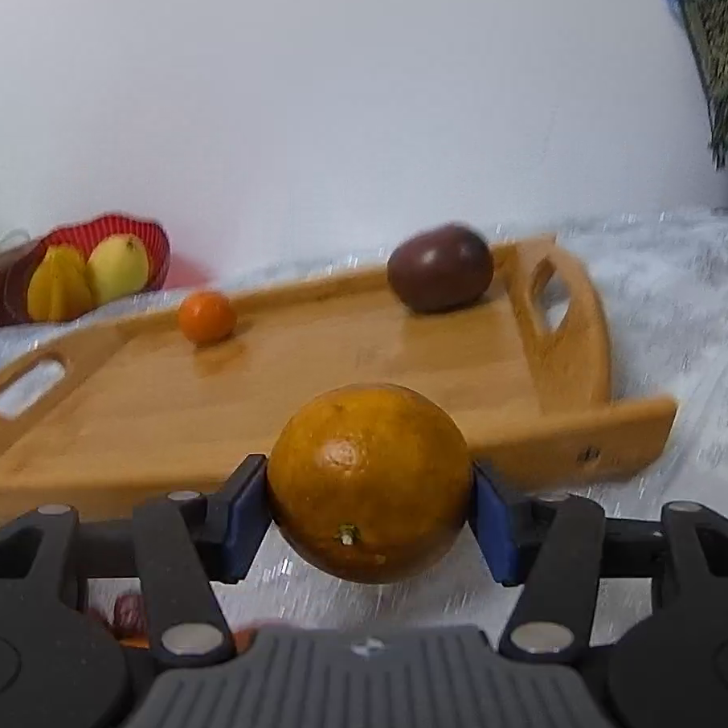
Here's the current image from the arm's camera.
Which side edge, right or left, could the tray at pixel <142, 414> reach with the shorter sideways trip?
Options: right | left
left
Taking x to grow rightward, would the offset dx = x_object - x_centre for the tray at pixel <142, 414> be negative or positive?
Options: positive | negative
negative
